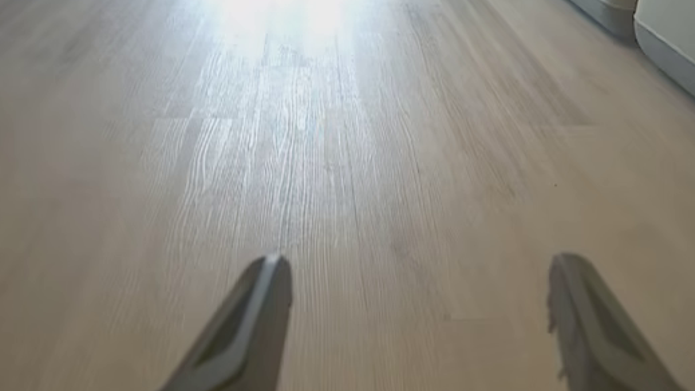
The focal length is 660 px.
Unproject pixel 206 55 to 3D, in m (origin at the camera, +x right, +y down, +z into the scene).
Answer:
(-0.326, -0.329, 1.597)

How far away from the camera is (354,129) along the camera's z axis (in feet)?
4.256

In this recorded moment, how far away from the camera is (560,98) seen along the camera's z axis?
1457 mm

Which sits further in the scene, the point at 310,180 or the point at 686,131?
the point at 686,131

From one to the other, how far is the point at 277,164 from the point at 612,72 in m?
0.941

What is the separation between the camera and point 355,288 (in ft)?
2.909

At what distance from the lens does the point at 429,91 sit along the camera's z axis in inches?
57.50

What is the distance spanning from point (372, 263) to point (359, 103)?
1.784 ft

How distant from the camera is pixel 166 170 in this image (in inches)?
45.14

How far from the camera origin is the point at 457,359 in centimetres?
77.8

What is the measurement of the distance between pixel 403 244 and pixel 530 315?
22.1cm

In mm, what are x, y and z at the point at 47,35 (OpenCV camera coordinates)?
(-719, -387, 1685)

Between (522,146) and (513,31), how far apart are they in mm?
740

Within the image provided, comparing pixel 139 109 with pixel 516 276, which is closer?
pixel 516 276

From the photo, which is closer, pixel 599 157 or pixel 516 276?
pixel 516 276

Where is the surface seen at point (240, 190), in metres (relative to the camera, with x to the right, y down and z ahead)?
(-0.171, -0.007, 1.098)

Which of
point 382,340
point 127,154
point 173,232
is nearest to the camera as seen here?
point 382,340

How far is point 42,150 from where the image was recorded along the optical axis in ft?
3.918

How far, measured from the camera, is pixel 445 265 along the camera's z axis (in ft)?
3.067

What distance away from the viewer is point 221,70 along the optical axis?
1527 millimetres

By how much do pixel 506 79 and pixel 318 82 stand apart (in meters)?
0.446

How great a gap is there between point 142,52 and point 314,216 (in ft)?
2.598

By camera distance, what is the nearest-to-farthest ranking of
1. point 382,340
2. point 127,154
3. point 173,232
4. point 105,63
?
point 382,340
point 173,232
point 127,154
point 105,63
